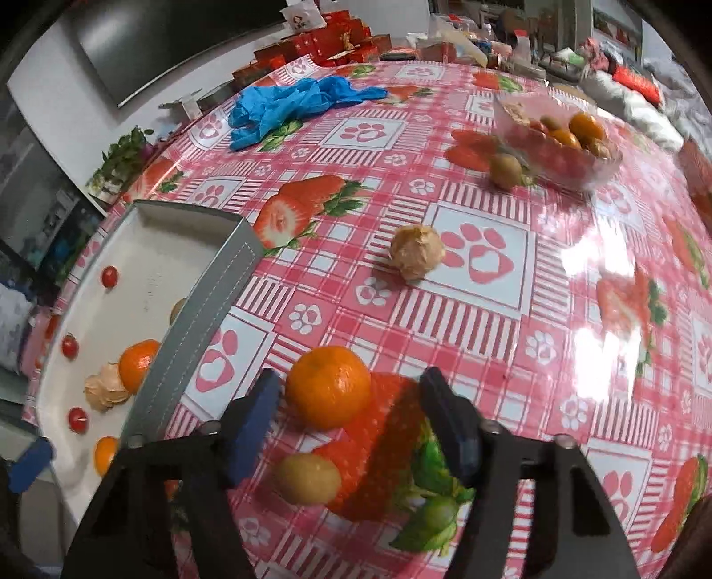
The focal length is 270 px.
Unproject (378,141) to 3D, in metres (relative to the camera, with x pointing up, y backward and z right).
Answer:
(0.152, -0.223, 0.028)

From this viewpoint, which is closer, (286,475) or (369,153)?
(286,475)

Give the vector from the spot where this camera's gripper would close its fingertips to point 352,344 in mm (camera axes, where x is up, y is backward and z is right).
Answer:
(16, -11, 1)

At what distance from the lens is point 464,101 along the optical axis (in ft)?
0.807

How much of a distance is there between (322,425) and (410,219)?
0.134m

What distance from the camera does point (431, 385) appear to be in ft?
0.324

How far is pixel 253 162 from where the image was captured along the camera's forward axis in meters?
0.253

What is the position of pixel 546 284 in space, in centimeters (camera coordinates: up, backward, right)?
(1.2, -13.0, 11.6)

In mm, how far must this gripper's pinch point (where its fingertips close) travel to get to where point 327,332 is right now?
30

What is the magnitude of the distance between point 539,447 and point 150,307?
25.6 cm

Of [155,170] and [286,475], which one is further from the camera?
[155,170]

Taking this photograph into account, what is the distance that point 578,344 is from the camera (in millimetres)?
110

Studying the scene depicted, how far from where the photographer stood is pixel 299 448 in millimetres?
120

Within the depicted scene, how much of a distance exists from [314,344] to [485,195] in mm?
155

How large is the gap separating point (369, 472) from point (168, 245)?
246 millimetres

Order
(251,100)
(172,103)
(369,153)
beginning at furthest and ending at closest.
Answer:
(172,103), (251,100), (369,153)

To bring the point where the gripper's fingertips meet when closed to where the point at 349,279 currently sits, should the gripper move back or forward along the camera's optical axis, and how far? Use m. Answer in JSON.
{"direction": "forward", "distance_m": 0.029}

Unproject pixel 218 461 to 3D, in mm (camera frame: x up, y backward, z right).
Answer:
(-44, -62, -37)

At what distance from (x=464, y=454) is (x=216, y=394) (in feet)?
0.444

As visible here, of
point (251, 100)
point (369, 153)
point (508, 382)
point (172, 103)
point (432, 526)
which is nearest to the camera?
point (432, 526)

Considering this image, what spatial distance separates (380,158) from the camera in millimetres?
208

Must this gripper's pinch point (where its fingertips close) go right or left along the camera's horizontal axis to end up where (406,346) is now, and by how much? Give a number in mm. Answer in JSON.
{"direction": "right", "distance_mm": 28}

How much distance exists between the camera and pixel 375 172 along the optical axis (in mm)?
200

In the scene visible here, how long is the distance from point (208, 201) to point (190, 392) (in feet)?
0.618

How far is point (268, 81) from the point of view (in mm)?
343

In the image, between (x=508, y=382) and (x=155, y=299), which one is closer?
(x=508, y=382)

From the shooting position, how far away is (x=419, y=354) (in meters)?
0.130
